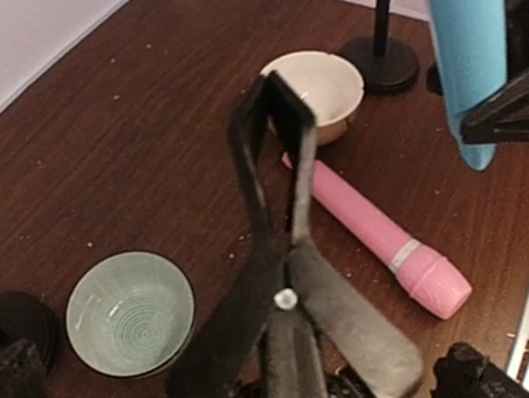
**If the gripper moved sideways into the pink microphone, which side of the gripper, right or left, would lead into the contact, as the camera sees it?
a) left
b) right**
b) right

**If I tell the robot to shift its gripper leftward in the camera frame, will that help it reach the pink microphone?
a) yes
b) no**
b) no

